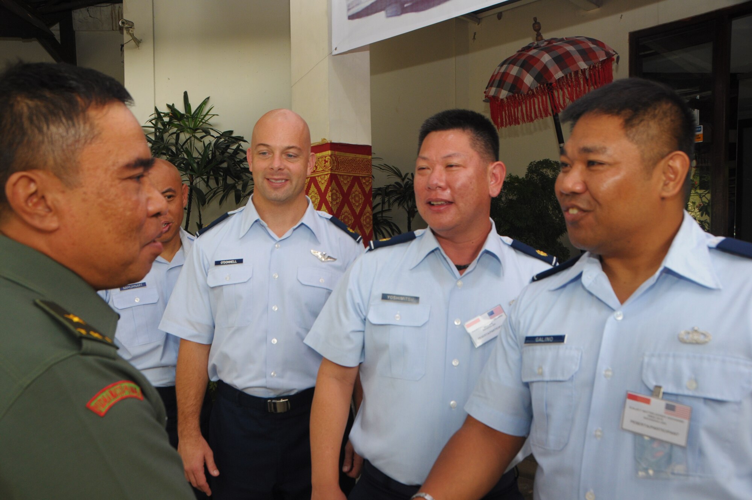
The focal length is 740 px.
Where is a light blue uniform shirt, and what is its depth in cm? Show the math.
Pixel: (416, 343)
Opposite edges: (373, 463), (492, 226)
Size in the image = sqrt((492 - 373)^2 + (463 - 226)^2) = 265 px
True size ≈ 58.1 cm
Distance from the camera = focal length * true size / size in the image = 740 * 58.1 / 265 = 162.2 cm
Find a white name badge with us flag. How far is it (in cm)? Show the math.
Pixel: (656, 418)
Opposite edges: (624, 408), (689, 428)
Size in the image = sqrt((689 - 624)^2 + (428 - 408)^2) = 68 px
True size ≈ 11.1 cm
Distance from the camera = focal length * true size / size in the image = 740 * 11.1 / 68 = 120.8 cm
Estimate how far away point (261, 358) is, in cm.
190.0
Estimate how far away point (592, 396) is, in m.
1.278
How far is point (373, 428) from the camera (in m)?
1.616
